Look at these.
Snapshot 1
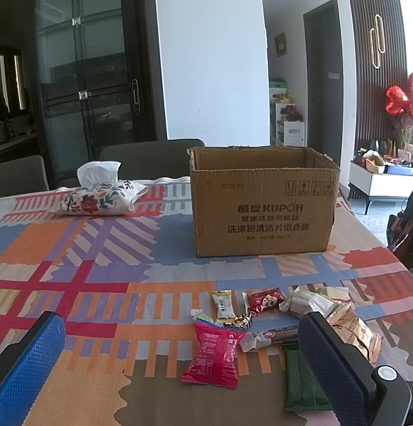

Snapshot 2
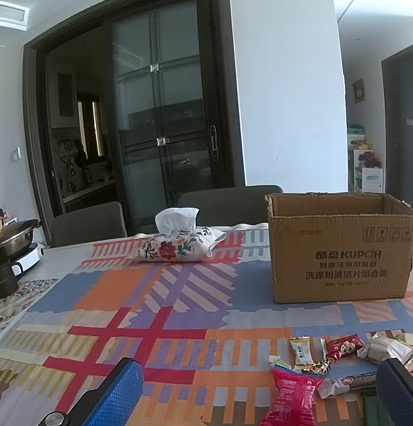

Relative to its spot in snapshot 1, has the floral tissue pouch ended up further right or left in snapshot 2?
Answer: right
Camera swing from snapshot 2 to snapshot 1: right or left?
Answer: right
